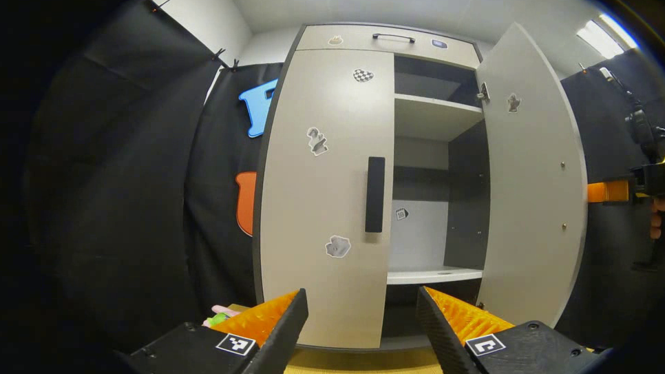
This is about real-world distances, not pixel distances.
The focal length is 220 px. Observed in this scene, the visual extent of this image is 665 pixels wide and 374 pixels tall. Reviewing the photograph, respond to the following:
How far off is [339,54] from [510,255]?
0.606 meters

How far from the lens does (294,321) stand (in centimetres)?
10.7

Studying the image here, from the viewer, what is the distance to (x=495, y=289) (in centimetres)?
30.3

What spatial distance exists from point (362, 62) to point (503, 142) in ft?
1.187

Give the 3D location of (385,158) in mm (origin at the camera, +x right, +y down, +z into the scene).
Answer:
(95, -59, 387)

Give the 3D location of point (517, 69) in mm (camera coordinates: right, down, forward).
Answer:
(327, -263, 243)

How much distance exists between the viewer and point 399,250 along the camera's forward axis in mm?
638

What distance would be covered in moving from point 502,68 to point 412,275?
0.544m

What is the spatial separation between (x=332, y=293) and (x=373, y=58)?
0.571 m

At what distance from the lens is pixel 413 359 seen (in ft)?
1.195

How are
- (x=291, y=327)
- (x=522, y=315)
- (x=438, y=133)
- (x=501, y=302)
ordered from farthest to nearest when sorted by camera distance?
(x=438, y=133), (x=501, y=302), (x=522, y=315), (x=291, y=327)

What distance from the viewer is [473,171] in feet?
1.557

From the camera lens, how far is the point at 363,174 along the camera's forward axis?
38.6 cm

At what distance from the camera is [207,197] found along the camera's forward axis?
0.835 metres

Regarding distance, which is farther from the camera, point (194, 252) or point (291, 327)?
point (194, 252)

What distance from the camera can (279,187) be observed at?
0.389 metres

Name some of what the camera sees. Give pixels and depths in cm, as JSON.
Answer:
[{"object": "shelves", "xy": [429, 114], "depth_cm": 46.4}]

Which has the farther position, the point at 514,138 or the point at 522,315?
the point at 514,138
